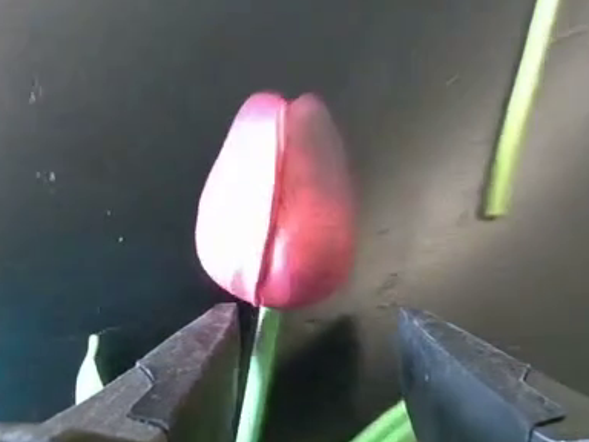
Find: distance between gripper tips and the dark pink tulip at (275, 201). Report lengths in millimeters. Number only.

34

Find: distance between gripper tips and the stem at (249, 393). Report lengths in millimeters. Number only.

23

